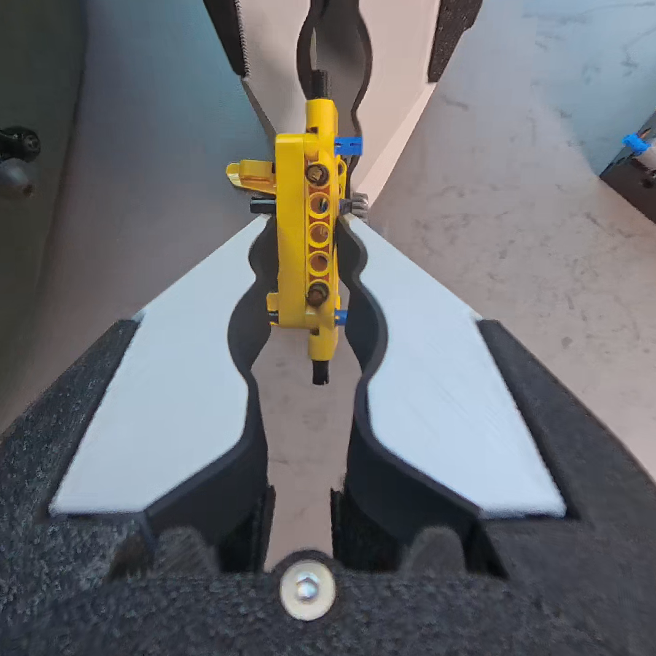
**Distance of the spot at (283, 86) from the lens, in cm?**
15.8 cm

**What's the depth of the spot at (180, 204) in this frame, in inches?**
8.7 in

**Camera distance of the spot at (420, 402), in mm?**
80 mm

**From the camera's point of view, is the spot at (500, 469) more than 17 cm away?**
No

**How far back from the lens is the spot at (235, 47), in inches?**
6.0 in

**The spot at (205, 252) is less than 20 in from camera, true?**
Yes

